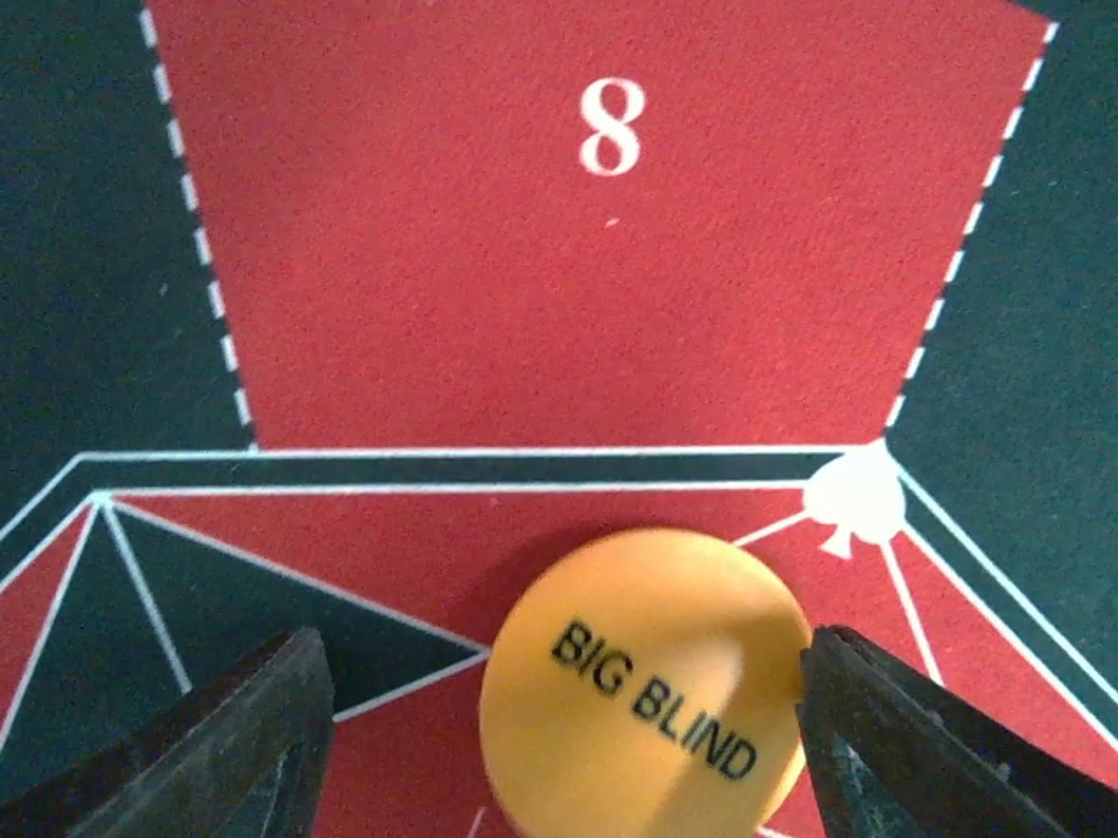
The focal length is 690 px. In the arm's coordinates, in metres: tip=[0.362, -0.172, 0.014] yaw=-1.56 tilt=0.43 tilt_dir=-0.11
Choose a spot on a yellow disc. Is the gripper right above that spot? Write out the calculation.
Yellow disc: at (641, 688)
Going straight down, the gripper lands at: (563, 671)
Error right in the picture ≈ 0.010 m
Error up in the picture ≈ 0.000 m
Picture right, in the arm's axes = (cos(yaw), sin(yaw)) = (cos(-1.56), sin(-1.56)) = (0.011, -1.000)
Picture up, in the arm's axes = (-sin(yaw), cos(yaw)) = (1.000, 0.011)
Move = error right × picture right + error up × picture up = 0.010 × (0.011, -1.000) + 0.000 × (1.000, 0.011) = (0.000, -0.010) m
Goal = tip + move = (0.362, -0.172) + (0.000, -0.010) = (0.362, -0.182) m
Distance to move = √(0.000² + (-0.010)²) = 0.010 m
Lined up (within 0.02 m)? 0.010 < 0.02, so yes
